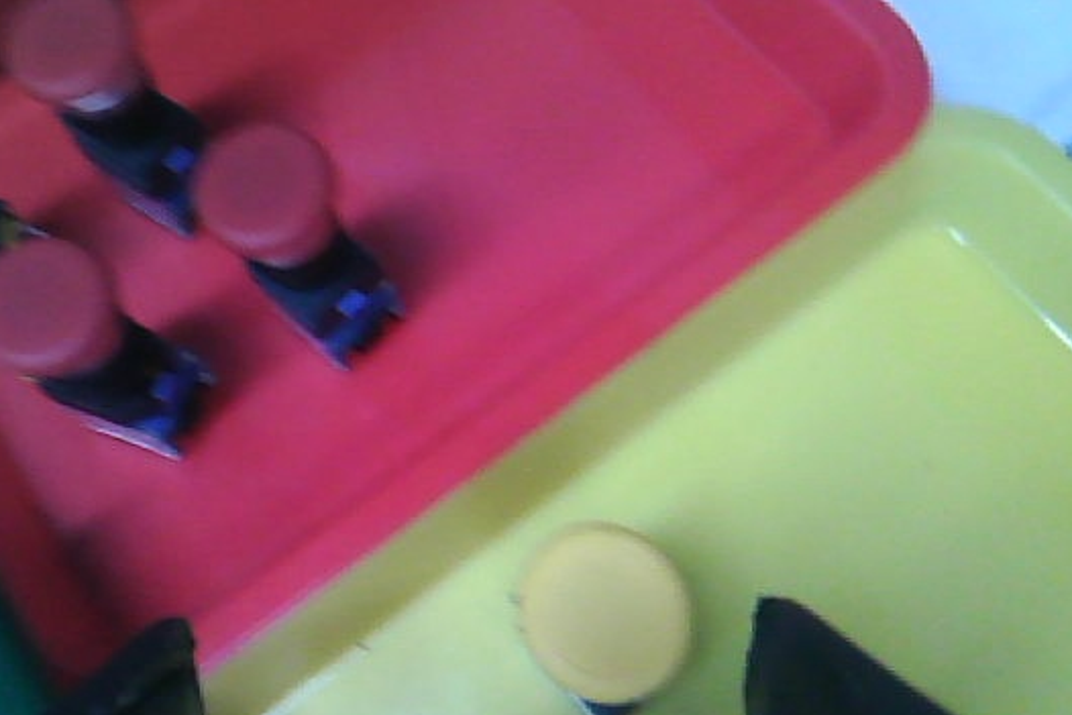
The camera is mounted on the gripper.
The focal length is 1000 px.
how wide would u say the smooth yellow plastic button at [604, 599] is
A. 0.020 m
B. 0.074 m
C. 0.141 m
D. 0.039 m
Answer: D.
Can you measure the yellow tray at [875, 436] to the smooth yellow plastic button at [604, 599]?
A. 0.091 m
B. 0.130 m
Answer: B.
